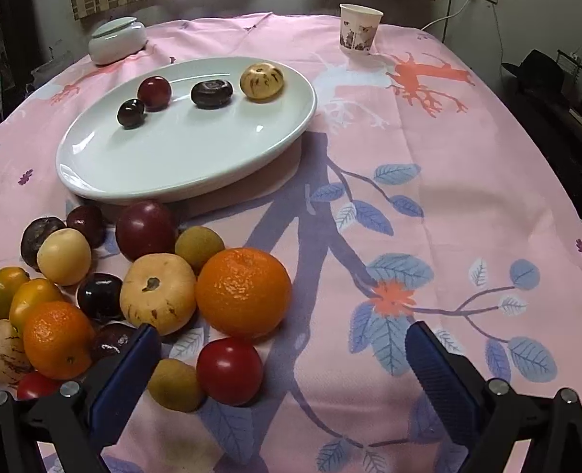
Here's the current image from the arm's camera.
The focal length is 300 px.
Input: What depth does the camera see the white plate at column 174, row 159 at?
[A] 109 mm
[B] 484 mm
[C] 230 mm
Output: C
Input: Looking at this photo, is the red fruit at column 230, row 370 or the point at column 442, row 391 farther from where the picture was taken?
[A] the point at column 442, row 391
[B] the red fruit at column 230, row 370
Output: B
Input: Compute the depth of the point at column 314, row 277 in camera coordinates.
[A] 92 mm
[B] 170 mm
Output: B
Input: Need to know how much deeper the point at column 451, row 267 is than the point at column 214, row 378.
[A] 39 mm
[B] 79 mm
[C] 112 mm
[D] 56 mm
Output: D
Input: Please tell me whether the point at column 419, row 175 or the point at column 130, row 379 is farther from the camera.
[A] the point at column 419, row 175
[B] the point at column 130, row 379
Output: A
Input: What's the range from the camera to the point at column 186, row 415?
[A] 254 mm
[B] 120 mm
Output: B
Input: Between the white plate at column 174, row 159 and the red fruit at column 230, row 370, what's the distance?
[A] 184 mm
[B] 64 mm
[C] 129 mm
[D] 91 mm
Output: A
